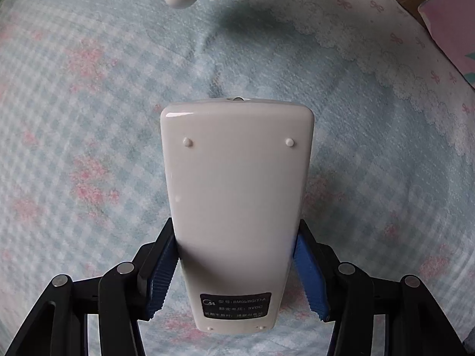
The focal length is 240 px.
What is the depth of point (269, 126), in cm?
8.0
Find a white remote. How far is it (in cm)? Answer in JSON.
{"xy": [237, 157], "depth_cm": 8.3}
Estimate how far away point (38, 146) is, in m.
0.166
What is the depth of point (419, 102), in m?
0.166
